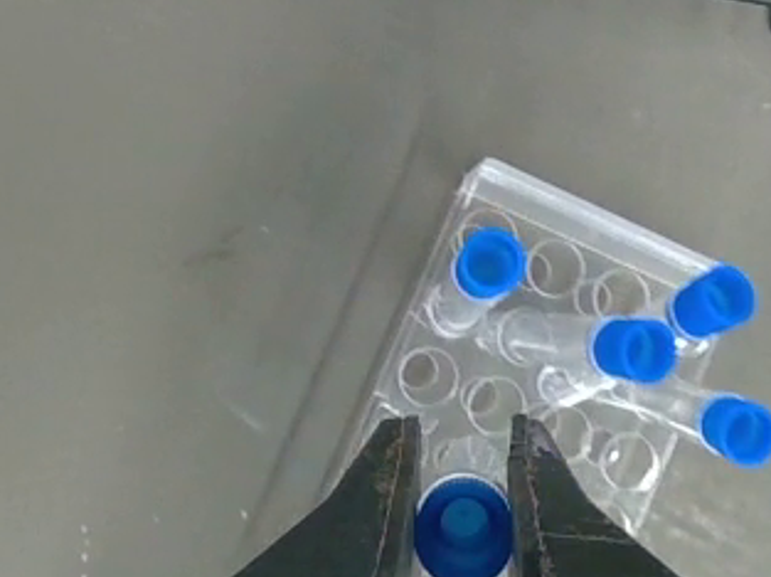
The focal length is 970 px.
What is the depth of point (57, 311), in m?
0.258
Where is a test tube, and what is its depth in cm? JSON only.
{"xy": [720, 302], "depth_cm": 19.7}
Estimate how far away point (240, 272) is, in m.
0.265
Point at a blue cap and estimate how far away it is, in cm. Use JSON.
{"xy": [461, 519], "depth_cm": 11.7}
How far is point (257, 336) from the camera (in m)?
0.266
